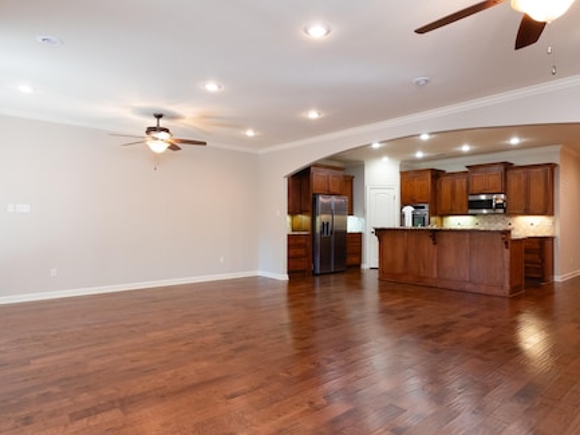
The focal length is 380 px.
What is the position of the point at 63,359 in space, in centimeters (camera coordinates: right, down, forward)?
(-195, 123, 341)

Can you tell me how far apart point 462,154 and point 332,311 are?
5.59 meters

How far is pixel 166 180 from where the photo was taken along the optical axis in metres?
7.13

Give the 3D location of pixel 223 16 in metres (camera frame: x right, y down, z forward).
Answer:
(-0.50, -1.52, 2.94)

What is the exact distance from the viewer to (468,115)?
15.8 ft

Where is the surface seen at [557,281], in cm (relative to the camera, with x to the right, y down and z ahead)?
(541, 130, 732)

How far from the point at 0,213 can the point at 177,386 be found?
14.7 ft

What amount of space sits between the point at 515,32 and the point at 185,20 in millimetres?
2630

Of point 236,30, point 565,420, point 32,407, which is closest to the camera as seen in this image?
point 565,420

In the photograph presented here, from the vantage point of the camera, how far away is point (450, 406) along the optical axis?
237 centimetres

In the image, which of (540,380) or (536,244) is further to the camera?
(536,244)

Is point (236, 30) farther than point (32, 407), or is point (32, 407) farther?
point (236, 30)

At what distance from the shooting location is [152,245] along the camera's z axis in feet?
22.8

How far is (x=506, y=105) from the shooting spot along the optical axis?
4.45 m

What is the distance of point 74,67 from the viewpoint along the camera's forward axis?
401 cm

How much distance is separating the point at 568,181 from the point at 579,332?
520cm

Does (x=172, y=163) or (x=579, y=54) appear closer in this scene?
(x=579, y=54)

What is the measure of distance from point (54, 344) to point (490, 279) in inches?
232

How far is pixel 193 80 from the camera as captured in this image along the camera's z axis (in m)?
4.28

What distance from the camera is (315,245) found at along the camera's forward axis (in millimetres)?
8364

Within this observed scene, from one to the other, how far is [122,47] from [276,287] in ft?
15.0

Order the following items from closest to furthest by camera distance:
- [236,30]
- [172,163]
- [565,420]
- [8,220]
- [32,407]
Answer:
[565,420], [32,407], [236,30], [8,220], [172,163]

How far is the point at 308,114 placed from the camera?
551cm
